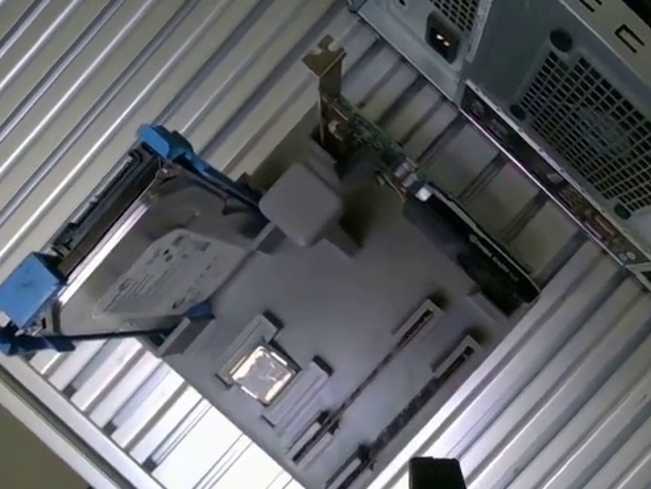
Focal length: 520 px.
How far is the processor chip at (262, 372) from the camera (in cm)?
36.4
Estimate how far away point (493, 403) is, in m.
0.370
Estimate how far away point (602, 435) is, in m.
0.370
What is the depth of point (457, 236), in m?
0.290
